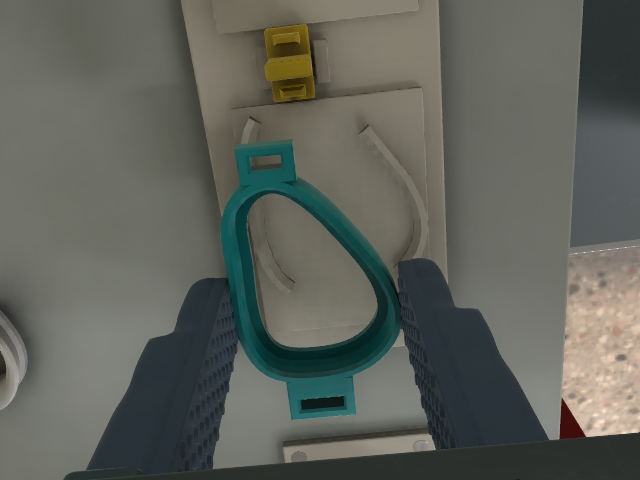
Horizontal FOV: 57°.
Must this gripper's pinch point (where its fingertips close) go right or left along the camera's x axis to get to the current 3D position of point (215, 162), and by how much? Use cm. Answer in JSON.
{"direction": "left", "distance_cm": 3.1}

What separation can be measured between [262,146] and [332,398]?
7.9 cm

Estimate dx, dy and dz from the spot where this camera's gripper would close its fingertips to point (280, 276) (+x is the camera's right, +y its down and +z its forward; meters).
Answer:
(-0.012, -0.005, 0.030)

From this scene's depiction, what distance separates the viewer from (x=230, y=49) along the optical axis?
16.9cm

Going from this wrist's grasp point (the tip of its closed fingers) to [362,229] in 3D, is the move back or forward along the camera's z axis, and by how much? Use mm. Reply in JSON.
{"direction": "forward", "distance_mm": 26}

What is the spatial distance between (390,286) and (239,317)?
0.041 metres

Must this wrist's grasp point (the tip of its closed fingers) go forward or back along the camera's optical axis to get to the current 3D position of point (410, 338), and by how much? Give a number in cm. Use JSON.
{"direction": "back", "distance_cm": 1.9}

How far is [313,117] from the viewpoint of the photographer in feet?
0.574

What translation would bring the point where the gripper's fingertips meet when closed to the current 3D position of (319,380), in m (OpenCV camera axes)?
(0.001, 0.023, 0.004)

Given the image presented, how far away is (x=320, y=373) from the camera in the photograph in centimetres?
16.7

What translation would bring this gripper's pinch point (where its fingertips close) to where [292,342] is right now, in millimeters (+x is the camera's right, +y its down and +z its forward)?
(-9, 19, 44)

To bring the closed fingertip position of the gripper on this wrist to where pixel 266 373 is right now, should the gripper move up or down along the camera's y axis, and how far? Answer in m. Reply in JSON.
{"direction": "down", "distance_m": 0.021}

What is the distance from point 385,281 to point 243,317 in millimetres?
40

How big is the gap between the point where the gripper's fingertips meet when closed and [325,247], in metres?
0.032

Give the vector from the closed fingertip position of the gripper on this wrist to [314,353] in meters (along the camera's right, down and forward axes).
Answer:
(-0.001, 0.017, 0.009)

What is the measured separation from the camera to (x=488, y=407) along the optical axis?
0.099m

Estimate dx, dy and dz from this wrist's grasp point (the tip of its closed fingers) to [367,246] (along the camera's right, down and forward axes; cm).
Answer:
(1.3, -1.5, -0.9)

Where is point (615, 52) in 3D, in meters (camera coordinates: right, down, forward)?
(0.330, -0.209, 0.657)

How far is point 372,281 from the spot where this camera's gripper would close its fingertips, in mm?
16

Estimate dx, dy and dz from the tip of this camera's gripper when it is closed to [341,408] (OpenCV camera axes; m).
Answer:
(0.007, 0.032, 0.008)
